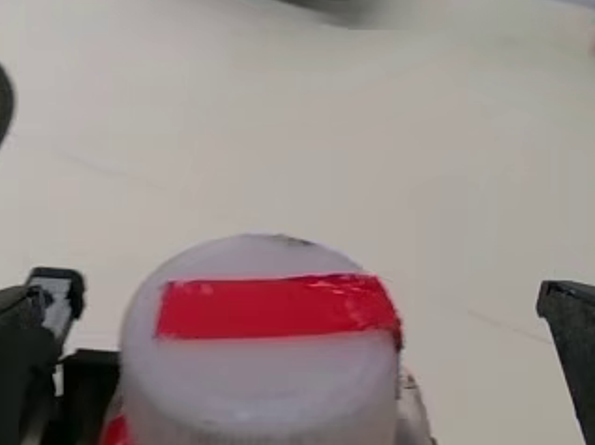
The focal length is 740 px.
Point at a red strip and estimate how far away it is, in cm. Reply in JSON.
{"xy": [330, 303], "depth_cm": 9.5}
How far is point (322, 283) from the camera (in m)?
0.097
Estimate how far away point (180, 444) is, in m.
0.090
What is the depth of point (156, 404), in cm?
9.4
